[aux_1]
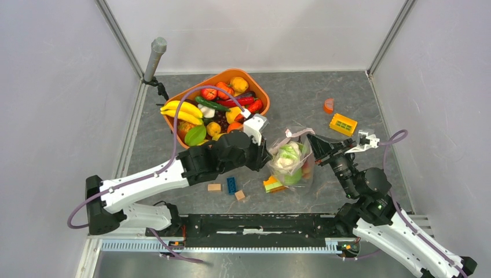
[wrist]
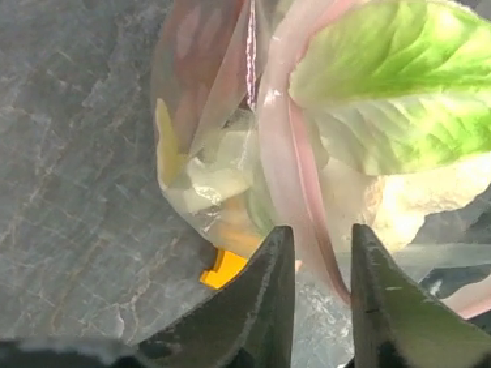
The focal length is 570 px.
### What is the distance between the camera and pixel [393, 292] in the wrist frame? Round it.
0.10 meters

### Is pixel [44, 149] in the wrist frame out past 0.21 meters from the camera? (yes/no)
yes

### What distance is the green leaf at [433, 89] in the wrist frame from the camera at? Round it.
0.15 meters

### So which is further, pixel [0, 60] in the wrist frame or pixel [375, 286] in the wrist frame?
pixel [0, 60] in the wrist frame

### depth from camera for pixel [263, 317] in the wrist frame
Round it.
0.09 meters

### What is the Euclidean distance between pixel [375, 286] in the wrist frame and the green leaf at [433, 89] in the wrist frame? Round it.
0.07 meters

